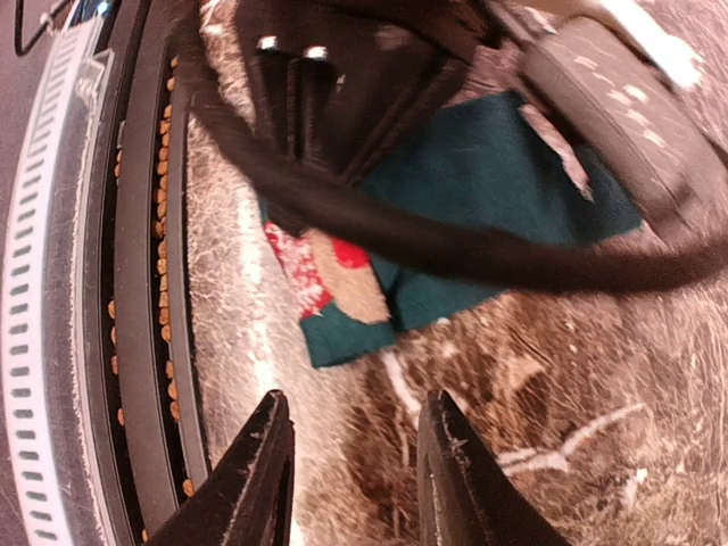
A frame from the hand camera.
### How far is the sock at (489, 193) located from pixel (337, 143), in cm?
7.7 cm

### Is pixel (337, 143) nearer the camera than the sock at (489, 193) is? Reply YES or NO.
YES

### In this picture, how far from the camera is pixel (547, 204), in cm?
15.1 cm

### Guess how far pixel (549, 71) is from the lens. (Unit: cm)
6.6 cm

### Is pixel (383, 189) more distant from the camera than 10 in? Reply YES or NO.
NO

